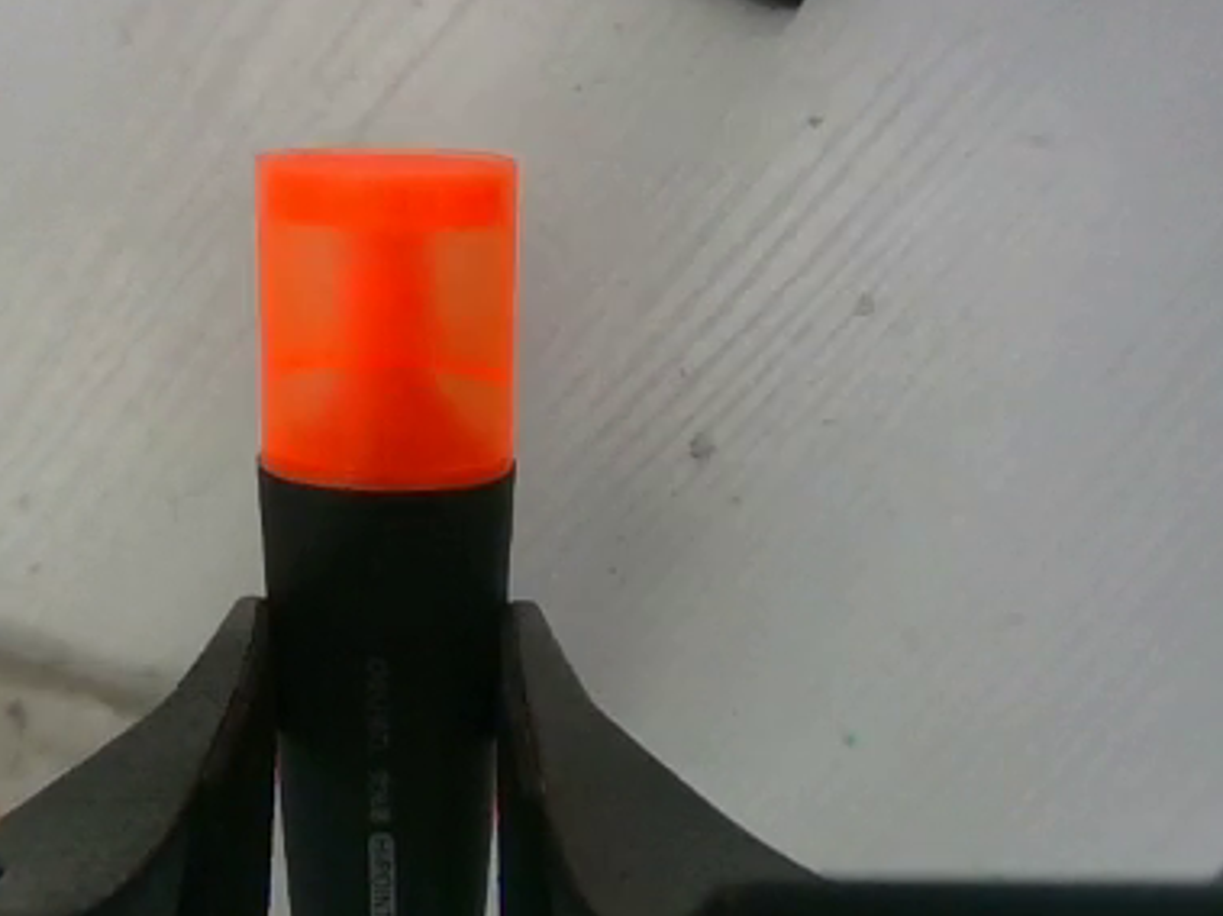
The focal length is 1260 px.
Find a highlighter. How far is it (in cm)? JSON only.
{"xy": [382, 246], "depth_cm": 11.3}
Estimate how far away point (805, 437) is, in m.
0.193
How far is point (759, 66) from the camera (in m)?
0.181
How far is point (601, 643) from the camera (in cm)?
20.2
